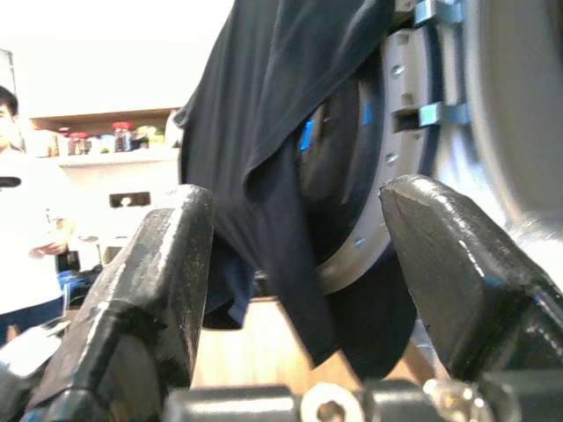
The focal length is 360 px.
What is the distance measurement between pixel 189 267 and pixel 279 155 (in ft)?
0.94

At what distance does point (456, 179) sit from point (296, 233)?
0.472ft

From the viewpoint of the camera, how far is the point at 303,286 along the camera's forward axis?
330 millimetres

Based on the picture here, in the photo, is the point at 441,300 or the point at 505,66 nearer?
the point at 441,300

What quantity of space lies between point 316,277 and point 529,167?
0.19 meters

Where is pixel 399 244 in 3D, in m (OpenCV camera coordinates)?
(0.032, 0.011, 0.090)

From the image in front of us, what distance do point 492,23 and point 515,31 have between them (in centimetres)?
1.9

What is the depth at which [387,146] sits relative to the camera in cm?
31.0

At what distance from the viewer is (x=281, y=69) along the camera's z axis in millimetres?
338

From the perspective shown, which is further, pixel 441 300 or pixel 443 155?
pixel 443 155

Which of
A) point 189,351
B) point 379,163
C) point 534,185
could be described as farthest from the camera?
point 379,163

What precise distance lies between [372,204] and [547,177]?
0.14m

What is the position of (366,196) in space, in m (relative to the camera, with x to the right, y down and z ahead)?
(0.086, -0.006, 0.338)

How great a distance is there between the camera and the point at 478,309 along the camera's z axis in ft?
0.20

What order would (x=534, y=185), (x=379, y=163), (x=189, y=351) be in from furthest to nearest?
(x=379, y=163), (x=534, y=185), (x=189, y=351)

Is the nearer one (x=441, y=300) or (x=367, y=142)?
(x=441, y=300)

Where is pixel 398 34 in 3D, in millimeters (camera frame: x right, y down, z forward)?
(103, -142, 296)

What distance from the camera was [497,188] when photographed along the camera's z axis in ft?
0.77

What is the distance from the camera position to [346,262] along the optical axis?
14.56 inches

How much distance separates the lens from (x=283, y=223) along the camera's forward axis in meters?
0.34

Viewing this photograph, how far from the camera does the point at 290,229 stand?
1.101 feet

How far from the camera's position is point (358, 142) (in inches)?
13.10

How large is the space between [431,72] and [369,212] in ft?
0.43
